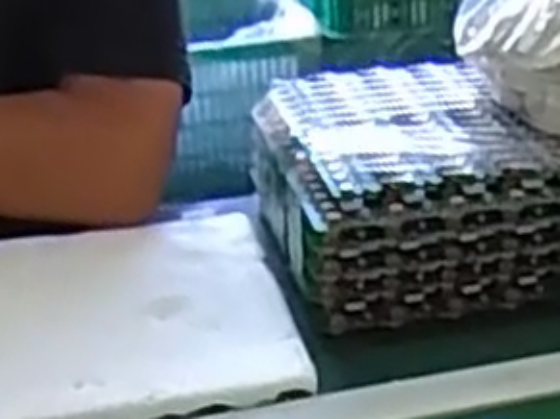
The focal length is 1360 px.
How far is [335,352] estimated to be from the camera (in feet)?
2.77

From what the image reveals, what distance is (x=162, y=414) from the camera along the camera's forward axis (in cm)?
77.9

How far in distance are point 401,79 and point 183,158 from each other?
176.8 cm

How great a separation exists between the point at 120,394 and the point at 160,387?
23 mm

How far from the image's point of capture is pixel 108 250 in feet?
3.19

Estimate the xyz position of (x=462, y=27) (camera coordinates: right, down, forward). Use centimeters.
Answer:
(13.1, -13.1, 97.4)

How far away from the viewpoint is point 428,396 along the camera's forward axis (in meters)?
0.80

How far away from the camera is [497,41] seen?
90.1 cm

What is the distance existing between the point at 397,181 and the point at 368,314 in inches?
3.47

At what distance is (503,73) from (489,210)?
10.4 centimetres

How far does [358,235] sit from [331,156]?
0.08 metres

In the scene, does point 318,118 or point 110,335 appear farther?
point 318,118

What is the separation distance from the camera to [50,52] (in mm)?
992

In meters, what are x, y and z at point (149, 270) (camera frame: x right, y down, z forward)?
(-0.087, 0.041, 0.938)

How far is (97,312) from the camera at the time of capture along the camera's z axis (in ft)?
2.88

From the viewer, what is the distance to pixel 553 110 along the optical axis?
0.87 meters

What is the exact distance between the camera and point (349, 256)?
0.85 meters

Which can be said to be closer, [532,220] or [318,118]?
[532,220]

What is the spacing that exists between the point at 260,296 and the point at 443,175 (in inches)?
5.67

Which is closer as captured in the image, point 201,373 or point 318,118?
point 201,373

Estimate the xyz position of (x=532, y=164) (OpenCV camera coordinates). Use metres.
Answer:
(0.160, -0.029, 0.855)
